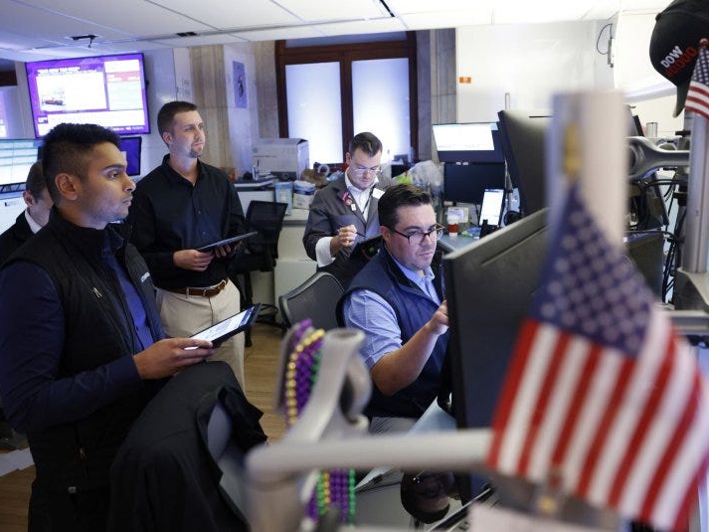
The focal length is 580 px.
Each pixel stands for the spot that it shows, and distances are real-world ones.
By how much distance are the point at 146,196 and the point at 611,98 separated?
263 centimetres

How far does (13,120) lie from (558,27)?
571cm

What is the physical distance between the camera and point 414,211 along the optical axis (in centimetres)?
183

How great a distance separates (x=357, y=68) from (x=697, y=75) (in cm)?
663

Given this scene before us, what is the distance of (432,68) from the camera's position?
6125 mm

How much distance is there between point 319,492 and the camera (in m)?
0.49

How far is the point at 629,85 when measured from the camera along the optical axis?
1.15 metres

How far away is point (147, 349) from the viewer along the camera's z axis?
1.45 m

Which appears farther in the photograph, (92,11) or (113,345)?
(92,11)

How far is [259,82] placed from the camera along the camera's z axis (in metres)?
7.27

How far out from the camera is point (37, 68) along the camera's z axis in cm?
604

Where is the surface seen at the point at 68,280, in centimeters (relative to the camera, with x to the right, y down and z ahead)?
(-69, 4, 140)

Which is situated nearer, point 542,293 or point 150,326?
point 542,293

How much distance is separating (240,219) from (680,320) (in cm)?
249

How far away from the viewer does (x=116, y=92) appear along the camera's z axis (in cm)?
593

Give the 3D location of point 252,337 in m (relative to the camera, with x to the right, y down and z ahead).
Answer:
(-0.81, 0.57, 4.62)

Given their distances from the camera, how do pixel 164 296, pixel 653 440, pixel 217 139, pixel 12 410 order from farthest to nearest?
pixel 217 139, pixel 164 296, pixel 12 410, pixel 653 440

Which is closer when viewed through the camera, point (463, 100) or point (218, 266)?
point (218, 266)

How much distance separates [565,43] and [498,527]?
545 centimetres

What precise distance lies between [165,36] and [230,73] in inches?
53.8

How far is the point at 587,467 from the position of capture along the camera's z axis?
0.34 metres

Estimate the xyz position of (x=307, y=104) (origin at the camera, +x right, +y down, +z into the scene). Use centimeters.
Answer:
(-58, -201, 731)

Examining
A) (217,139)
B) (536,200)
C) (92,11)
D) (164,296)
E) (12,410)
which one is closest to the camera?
(536,200)
